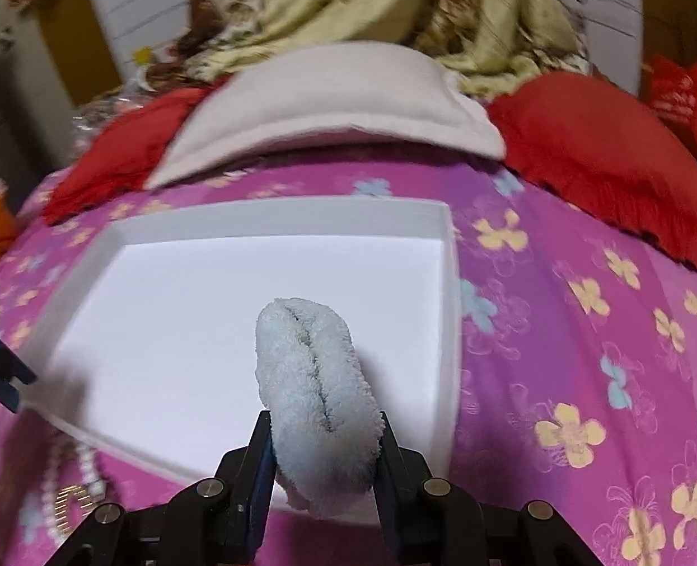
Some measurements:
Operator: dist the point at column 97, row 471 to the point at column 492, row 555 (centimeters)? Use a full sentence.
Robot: In the real scene, the point at column 97, row 471 and the point at column 492, row 555 are separated by 22.3 cm, point to point.
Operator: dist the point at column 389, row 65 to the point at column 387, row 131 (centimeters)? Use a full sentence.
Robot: In the real scene, the point at column 389, row 65 and the point at column 387, row 131 are separated by 10.9 cm, point to point.
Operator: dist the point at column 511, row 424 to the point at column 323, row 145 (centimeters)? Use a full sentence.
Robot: In the real scene, the point at column 511, row 424 and the point at column 323, row 145 are separated by 34.5 cm, point to point.
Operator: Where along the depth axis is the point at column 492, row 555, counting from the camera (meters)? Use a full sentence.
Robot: The point at column 492, row 555 has a depth from the camera of 0.058 m.
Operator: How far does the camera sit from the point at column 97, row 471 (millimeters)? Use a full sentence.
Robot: The estimated depth of the point at column 97, row 471 from the camera is 151 mm.
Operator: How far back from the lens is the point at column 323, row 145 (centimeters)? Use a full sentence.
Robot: The distance between the lens and the point at column 323, row 145 is 38.3 cm.
